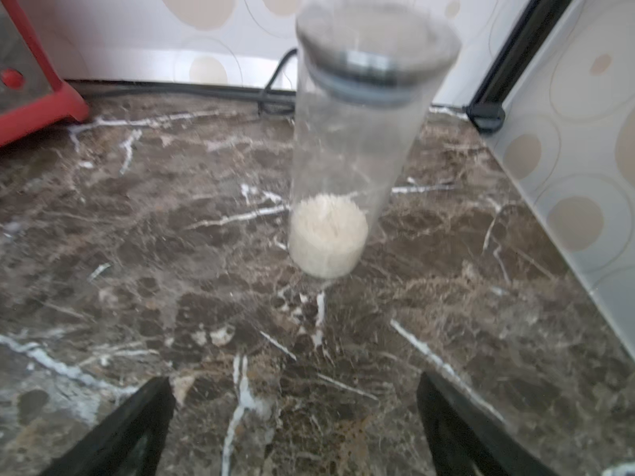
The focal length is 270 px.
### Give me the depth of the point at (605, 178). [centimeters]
29.9 cm.

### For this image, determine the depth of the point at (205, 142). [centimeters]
29.4 cm.

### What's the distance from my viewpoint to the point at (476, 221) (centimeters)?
28.0 cm.

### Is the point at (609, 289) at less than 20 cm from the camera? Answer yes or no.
No.

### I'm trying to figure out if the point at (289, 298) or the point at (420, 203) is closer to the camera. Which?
The point at (289, 298).

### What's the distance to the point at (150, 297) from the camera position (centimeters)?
18.8 cm.

